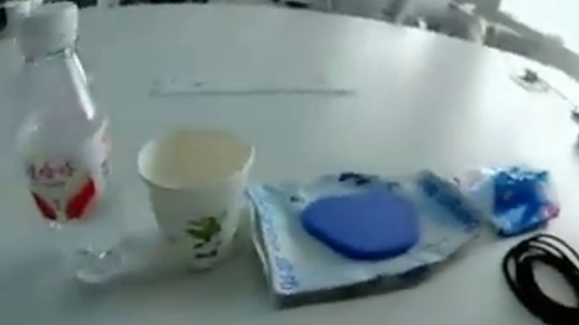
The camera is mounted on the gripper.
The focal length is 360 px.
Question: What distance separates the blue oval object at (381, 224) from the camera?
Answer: It's 30.5 centimetres away.

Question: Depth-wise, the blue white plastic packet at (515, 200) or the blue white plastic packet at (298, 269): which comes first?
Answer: That would be the blue white plastic packet at (298, 269).

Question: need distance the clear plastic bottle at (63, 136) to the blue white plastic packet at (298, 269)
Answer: roughly 17.7 centimetres

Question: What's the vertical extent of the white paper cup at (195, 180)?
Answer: Its top is 8.2 centimetres up.

